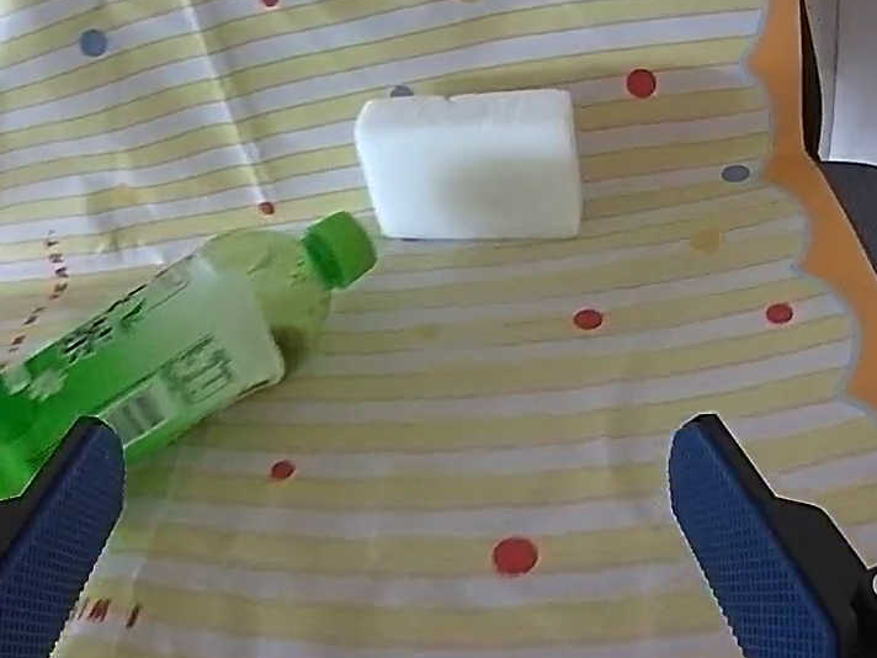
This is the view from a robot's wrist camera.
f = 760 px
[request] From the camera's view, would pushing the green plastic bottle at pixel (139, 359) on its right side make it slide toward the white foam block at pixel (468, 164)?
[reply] no
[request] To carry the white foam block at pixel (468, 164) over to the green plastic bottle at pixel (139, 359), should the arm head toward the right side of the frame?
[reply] no
